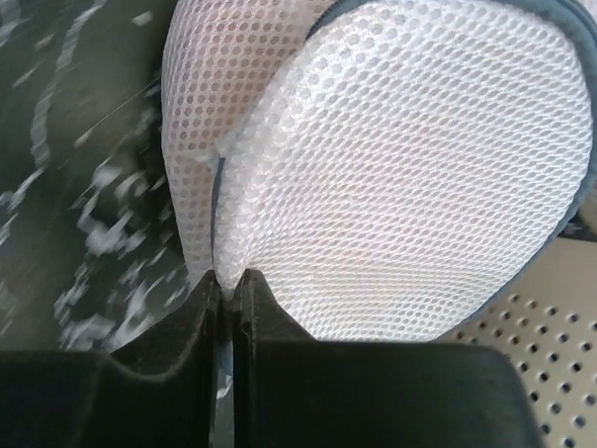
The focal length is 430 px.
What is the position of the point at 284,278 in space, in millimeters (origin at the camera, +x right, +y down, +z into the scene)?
(-6, 20, 154)

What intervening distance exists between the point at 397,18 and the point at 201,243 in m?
0.101

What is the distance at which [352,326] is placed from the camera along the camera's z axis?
182 mm

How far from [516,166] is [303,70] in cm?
9.8

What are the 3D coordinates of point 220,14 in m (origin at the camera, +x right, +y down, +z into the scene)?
(-0.027, -0.073, 0.147)

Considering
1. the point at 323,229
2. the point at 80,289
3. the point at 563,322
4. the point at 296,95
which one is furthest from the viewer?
the point at 563,322

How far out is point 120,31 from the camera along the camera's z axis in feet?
0.607

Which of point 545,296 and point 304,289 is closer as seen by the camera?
point 304,289

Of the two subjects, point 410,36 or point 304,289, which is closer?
point 410,36

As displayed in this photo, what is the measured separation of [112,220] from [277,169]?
0.347 feet

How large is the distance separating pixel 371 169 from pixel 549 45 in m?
0.066

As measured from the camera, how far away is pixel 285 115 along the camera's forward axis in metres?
0.124

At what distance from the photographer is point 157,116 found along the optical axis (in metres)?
0.198

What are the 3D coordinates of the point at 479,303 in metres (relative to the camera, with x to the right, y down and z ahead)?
(0.082, 0.036, 0.205)

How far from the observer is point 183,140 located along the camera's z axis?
0.525 ft

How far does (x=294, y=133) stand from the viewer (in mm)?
128

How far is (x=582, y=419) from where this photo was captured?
0.628ft

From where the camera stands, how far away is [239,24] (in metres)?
0.147

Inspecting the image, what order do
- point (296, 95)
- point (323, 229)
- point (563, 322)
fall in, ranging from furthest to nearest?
point (563, 322), point (323, 229), point (296, 95)

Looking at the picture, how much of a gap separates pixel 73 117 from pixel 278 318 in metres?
0.146

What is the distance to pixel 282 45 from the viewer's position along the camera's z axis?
14.8 cm

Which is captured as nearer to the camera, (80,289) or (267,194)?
(267,194)

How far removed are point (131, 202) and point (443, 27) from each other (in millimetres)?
147
